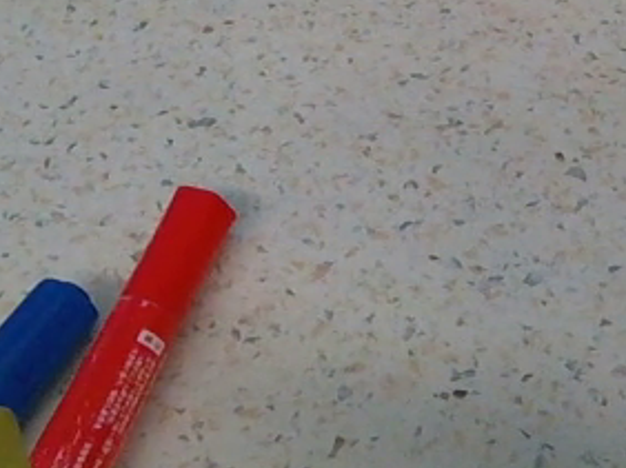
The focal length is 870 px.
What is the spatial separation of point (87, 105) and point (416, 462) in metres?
0.134

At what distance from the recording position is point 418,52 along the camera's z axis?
0.821 ft

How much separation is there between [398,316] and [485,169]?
4.9cm

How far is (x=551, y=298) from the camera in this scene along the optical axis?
0.199 meters

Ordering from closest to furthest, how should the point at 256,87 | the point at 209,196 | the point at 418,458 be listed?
the point at 418,458, the point at 209,196, the point at 256,87

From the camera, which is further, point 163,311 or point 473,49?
point 473,49

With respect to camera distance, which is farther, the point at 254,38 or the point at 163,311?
the point at 254,38

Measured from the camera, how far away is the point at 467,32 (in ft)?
0.833

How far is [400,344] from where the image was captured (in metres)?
0.196

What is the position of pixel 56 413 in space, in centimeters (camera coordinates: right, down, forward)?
(-4.8, 3.4, 18.1)

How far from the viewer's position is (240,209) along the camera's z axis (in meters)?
0.222

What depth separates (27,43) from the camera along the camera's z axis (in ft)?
0.870

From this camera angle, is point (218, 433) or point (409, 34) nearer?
point (218, 433)

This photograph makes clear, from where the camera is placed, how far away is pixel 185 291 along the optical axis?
0.648ft

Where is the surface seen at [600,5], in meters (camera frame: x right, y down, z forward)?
(0.089, -0.071, 0.256)

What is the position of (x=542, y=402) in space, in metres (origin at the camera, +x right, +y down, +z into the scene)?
(0.049, 0.036, 0.185)

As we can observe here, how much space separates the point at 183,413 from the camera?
192 mm

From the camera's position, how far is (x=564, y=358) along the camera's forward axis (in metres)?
0.190

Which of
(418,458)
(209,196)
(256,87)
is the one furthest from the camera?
(256,87)

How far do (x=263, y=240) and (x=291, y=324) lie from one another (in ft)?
0.081

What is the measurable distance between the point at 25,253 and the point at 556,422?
12.9cm

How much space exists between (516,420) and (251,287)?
6.7 centimetres

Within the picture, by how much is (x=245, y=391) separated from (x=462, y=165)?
7.9 centimetres
